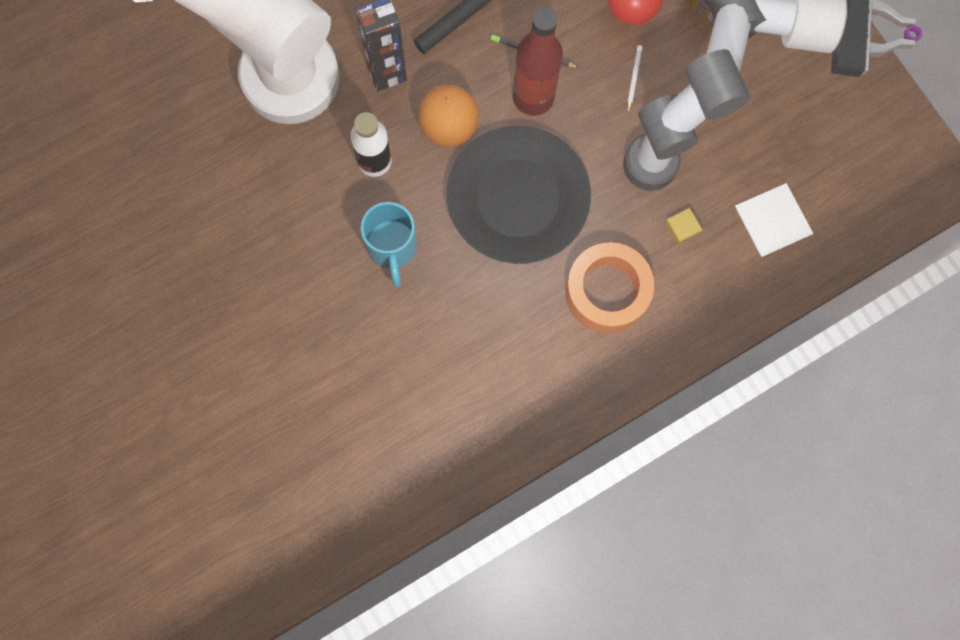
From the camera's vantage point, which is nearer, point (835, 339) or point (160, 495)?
point (835, 339)

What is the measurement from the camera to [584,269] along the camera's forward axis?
1.465 metres

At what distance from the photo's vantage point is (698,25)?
1.593m

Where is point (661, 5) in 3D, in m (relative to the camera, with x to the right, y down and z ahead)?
(0.256, -0.444, 1.553)

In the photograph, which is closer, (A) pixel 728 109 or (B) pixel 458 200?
(A) pixel 728 109

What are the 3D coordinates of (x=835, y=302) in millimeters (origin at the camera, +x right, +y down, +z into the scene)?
(752, -37, 2328)

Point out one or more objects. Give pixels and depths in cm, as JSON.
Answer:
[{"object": "pen", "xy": [634, 76], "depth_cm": 156.8}, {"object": "bottle", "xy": [370, 145], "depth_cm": 143.6}]

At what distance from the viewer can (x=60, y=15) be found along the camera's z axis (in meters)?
1.583

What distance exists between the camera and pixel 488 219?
1524 millimetres

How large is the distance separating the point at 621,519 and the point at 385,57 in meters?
1.144

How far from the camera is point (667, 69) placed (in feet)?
5.178

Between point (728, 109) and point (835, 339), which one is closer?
point (835, 339)

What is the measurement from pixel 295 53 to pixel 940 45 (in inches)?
66.01

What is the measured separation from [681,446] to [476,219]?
0.940 m

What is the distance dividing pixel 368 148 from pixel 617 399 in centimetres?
46.9

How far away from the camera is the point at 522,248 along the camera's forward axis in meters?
1.508

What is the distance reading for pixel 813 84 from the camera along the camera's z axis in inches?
62.06

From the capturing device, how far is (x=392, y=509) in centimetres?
144.3
